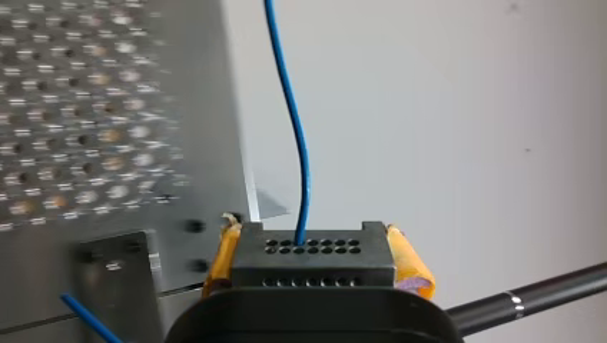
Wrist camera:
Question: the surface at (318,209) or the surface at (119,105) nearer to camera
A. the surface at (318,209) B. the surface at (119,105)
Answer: B

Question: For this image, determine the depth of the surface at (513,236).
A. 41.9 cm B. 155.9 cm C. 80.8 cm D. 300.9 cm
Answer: A

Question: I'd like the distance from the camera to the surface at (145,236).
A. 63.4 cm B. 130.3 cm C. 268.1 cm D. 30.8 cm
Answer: D

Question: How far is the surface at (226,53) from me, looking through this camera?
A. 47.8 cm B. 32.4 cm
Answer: B

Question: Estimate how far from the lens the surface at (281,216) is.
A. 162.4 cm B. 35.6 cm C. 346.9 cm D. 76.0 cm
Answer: B

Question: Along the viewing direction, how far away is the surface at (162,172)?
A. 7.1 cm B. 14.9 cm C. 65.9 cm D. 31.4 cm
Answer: D

